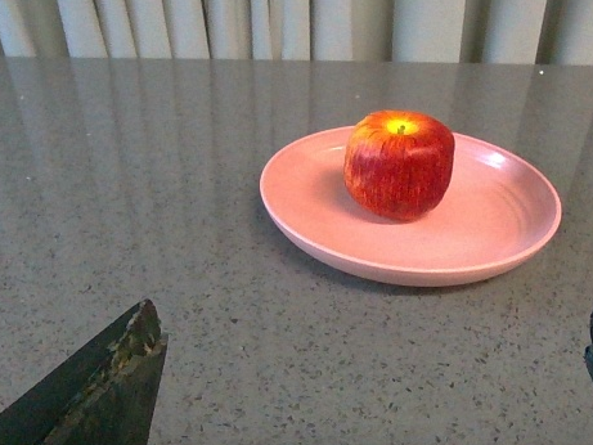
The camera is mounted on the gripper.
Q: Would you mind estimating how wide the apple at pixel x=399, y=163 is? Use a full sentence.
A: The breadth of the apple at pixel x=399, y=163 is about 6.7 cm.
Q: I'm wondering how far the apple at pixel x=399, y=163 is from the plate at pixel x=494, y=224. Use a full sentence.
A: A string stretched from the plate at pixel x=494, y=224 to the apple at pixel x=399, y=163 would measure 8.6 cm.
